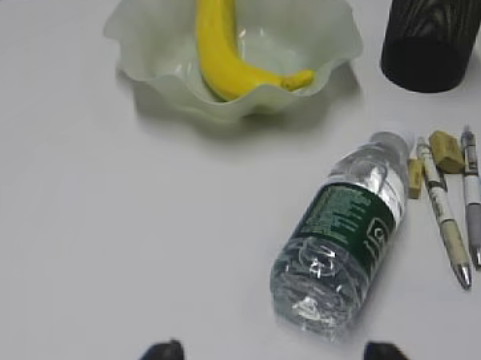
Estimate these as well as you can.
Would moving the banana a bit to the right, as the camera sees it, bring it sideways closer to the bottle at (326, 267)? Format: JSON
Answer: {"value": "yes"}
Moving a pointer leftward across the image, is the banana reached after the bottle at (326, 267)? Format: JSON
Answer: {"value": "yes"}
